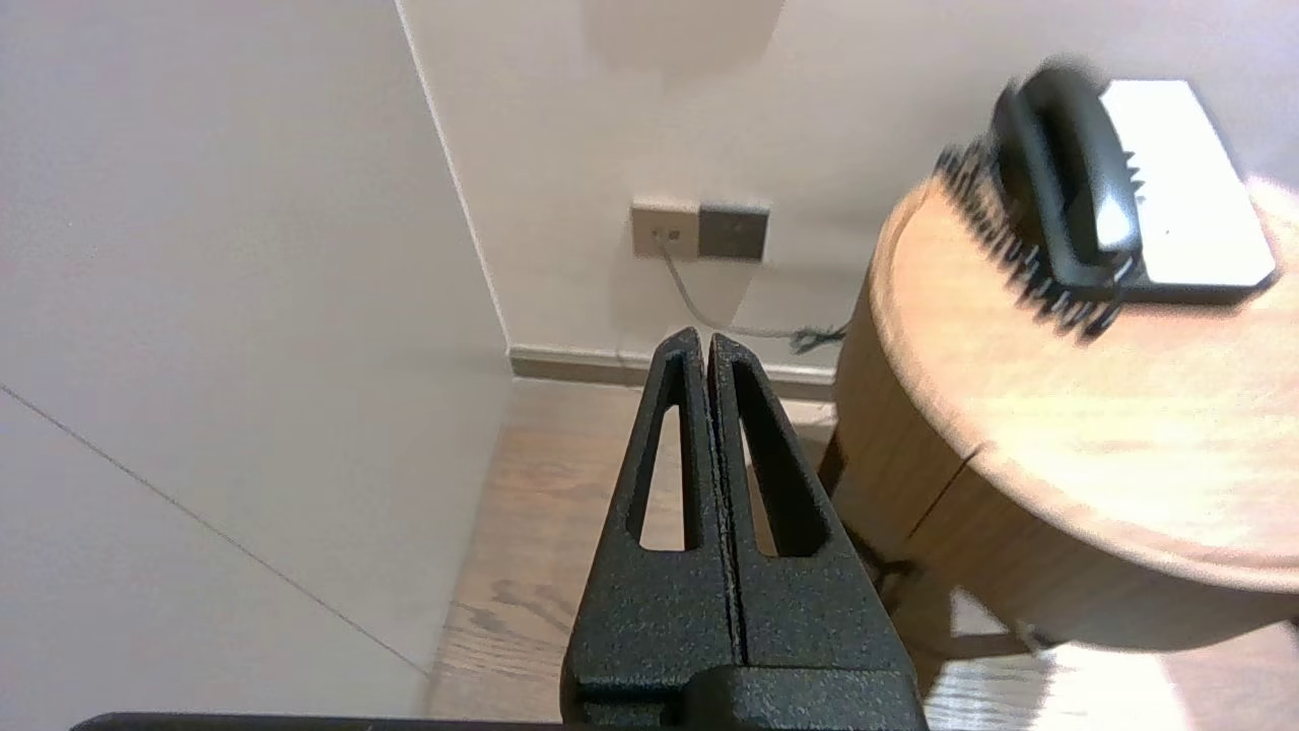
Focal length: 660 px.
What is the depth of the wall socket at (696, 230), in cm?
83.9
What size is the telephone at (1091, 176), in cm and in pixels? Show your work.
Actual size ≈ 20.2 cm
Edge pixels: (1035, 73), (1159, 302)
Apparent size = √((1159 − 1035)² + (302 − 73)²) = 260 px
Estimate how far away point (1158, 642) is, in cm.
43.3
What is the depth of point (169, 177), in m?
0.40
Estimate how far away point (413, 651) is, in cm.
82.5
